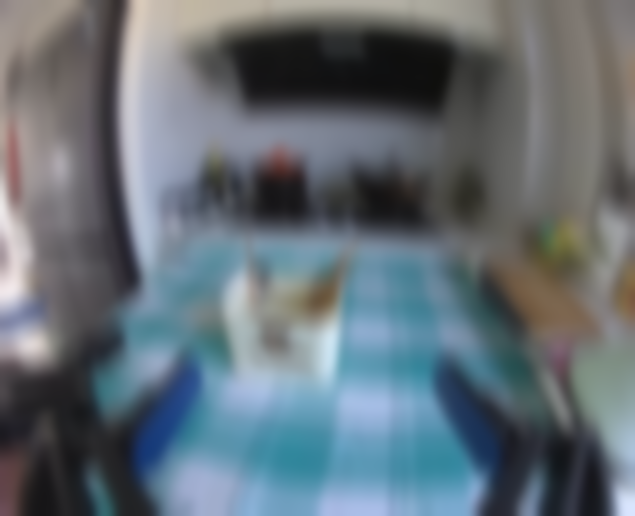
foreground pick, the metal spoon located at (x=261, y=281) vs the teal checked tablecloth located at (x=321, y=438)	the teal checked tablecloth
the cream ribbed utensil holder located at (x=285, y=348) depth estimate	14 inches
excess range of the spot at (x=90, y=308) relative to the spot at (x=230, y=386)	24 inches
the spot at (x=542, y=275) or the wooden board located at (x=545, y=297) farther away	the spot at (x=542, y=275)
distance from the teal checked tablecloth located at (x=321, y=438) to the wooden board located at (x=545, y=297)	21 inches
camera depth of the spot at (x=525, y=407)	12 inches
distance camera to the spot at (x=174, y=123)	36 inches
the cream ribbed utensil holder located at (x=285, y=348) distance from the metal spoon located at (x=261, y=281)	5 inches
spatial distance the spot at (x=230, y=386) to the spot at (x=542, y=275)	29 inches
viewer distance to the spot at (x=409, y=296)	24 inches
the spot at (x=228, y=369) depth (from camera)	16 inches
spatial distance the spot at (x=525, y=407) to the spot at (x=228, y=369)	19 inches
